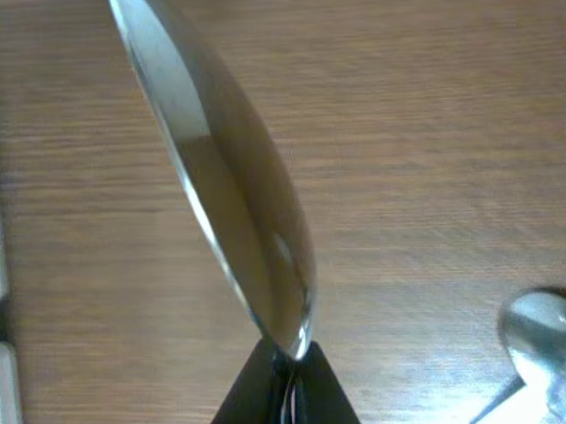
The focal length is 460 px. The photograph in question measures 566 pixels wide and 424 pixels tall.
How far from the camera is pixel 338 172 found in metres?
0.207

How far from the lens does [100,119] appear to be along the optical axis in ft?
0.710

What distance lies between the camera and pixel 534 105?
0.195 m

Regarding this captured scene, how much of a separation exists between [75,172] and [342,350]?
0.153 m

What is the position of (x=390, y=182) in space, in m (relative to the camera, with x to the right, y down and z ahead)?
(0.048, -0.013, 0.206)

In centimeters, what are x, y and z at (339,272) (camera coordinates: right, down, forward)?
(2.6, 2.8, 21.3)

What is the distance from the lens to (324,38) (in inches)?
7.89

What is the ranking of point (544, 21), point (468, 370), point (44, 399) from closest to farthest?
point (544, 21), point (468, 370), point (44, 399)

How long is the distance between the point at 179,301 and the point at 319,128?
106 mm

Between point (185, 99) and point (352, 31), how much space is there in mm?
141

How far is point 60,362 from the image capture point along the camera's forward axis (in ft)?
0.770

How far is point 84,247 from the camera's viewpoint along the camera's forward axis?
0.225 meters

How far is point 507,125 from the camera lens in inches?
7.76

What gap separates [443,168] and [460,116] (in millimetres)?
23

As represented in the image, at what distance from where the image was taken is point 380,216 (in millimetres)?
208

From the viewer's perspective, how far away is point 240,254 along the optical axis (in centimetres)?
8.7

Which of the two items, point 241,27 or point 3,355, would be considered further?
point 3,355

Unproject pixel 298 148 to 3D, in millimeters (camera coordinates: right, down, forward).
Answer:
(7, -29, 208)

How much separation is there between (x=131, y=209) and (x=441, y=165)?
14.5cm

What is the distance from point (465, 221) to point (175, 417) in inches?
6.64

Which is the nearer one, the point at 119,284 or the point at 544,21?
the point at 544,21

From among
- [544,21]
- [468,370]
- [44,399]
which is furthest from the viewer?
[44,399]

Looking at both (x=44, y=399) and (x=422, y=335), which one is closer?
(x=422, y=335)
